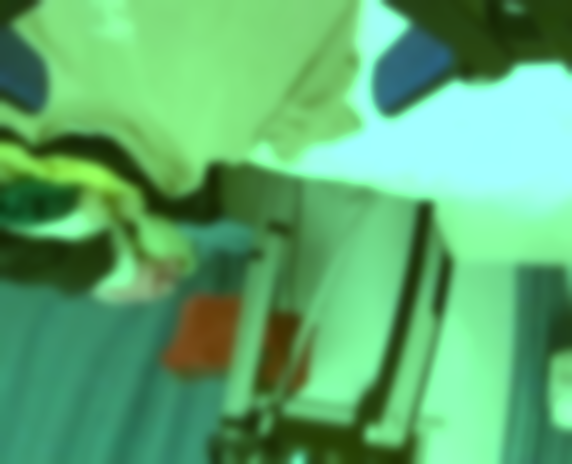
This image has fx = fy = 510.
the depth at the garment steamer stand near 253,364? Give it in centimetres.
It's about 100.3 centimeters away.
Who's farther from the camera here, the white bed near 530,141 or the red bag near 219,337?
That's the red bag.
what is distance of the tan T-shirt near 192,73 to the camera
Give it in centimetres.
Close to 45.1 centimeters.
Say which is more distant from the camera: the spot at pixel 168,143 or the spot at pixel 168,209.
That's the spot at pixel 168,209.
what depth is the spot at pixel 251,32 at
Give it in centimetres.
The depth is 39.9 centimeters.
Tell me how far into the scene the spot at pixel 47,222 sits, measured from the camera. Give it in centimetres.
Roughly 111.0 centimeters from the viewpoint.
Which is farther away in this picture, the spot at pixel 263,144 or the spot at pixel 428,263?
The farther one is the spot at pixel 428,263.
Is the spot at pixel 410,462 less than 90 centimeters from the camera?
No
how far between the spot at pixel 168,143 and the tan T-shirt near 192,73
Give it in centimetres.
12.4 centimeters
